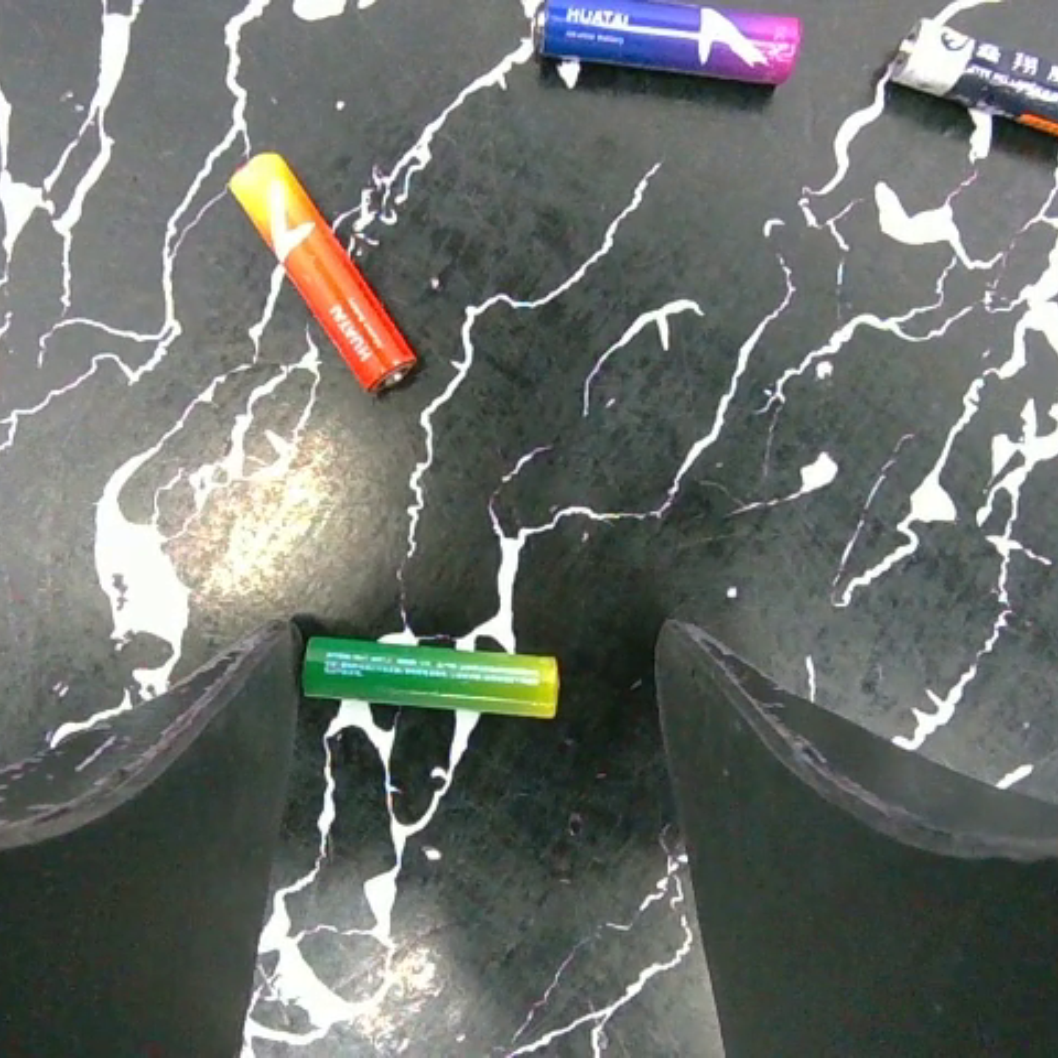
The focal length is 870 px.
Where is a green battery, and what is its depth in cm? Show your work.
Position in the image: (433, 679)
Endpoints: (305, 665), (557, 688)
Size in pixels = √((557 - 305)² + (688 - 665)²) = 253 px
Real size ≈ 4.2 cm
Distance = focal length · real size / size in pixels = 870 · 4.2 / 253 = 14.4 cm
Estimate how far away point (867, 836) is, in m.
0.067
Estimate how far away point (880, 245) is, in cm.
15.3
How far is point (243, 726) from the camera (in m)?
0.112
